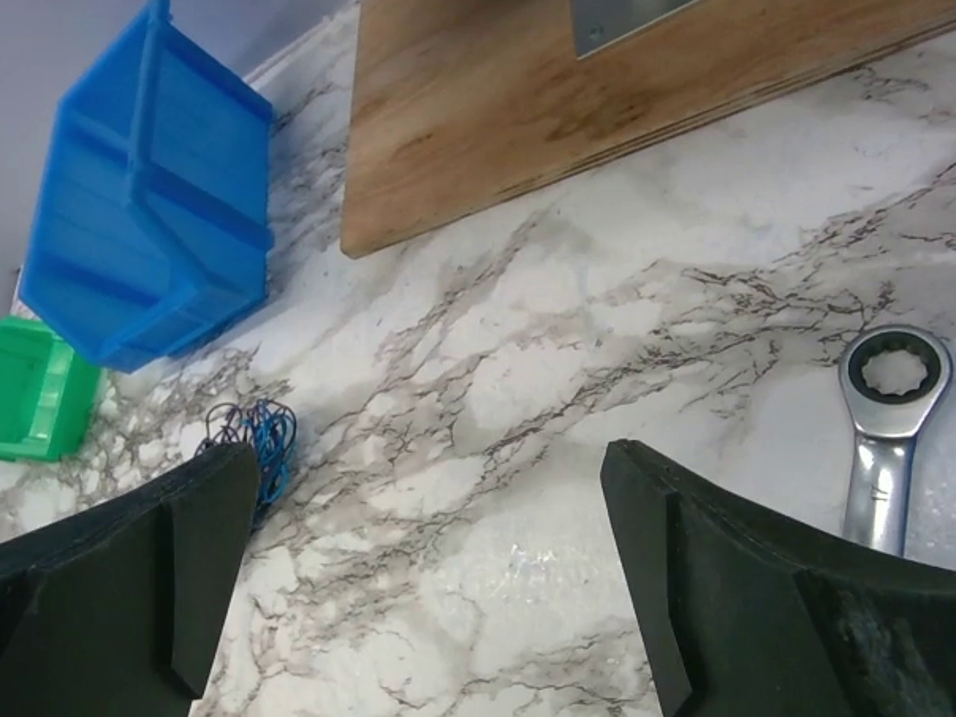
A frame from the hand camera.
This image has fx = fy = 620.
Moving the ratchet wrench at [887, 418] the greatest distance sideways to touch a side border, which border, right or left, would it touch? Answer: left
If an object sitting exactly at the photo's centre swapped places with the ratchet wrench at [887, 418], which way would that object move, left or right? Answer: right
